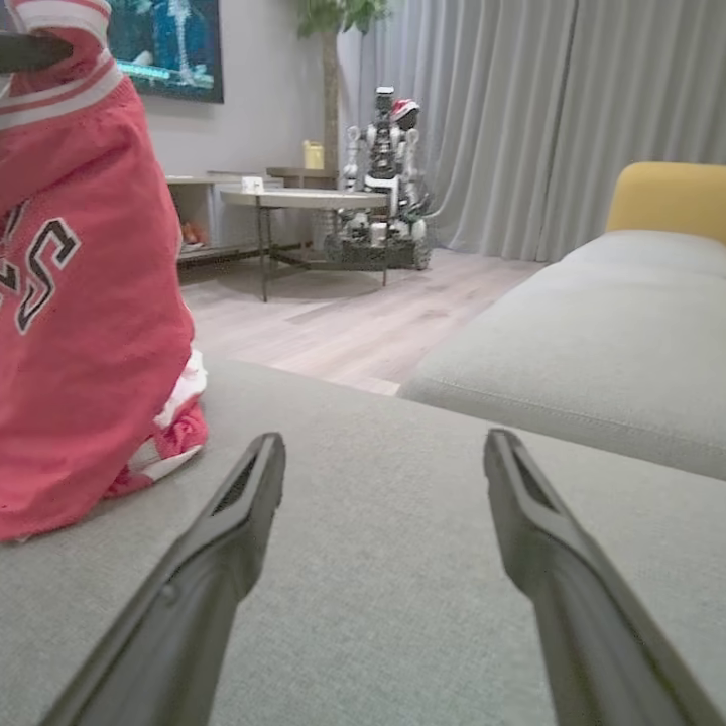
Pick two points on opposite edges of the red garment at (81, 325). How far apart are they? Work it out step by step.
True size ~ 27.3 cm
Edges: (34, 535), (135, 90)
Size in the image = sqrt((135 - 34)**2 + (535 - 90)**2) = 456 px
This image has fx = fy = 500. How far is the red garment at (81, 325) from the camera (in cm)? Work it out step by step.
Distance = focal length * true size / size in the image = 500 * 27.3 / 456 = 29.9 cm
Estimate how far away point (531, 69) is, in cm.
326.6
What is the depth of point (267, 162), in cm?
317.7
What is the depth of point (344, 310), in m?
2.229
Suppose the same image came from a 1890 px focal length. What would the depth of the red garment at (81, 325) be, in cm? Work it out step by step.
Distance = focal length * true size / size in the image = 1890 * 27.3 / 456 = 113.2 cm
